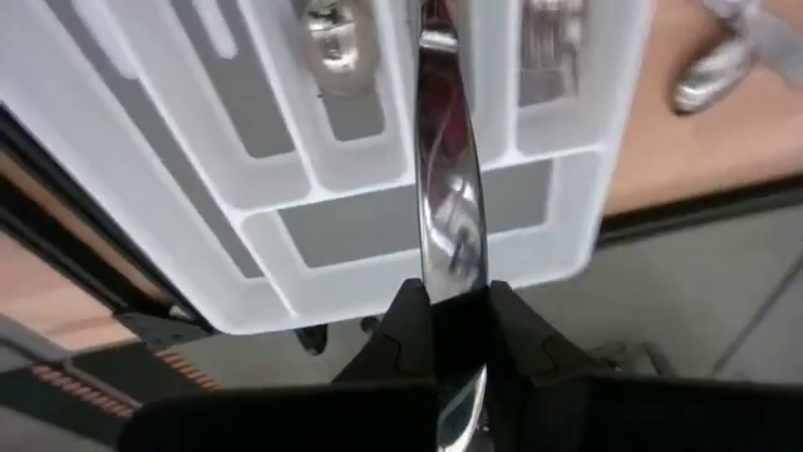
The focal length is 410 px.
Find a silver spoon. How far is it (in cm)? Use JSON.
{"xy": [339, 37], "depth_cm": 21.0}
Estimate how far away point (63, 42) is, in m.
0.189
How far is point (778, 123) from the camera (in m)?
0.303
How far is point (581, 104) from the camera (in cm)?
24.3
